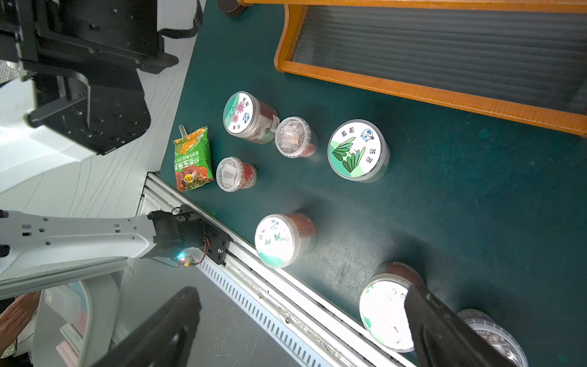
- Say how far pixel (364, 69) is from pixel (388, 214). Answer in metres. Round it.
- It's about 0.25 metres.
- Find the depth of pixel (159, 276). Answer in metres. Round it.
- Maybe 0.67 metres.
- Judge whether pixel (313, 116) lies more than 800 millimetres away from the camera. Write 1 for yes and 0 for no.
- 0
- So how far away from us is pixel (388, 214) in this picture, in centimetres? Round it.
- Around 37 centimetres.
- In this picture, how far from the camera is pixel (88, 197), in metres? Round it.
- 0.62 metres, roughly.
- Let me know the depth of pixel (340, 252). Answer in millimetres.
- Estimated at 406 millimetres.
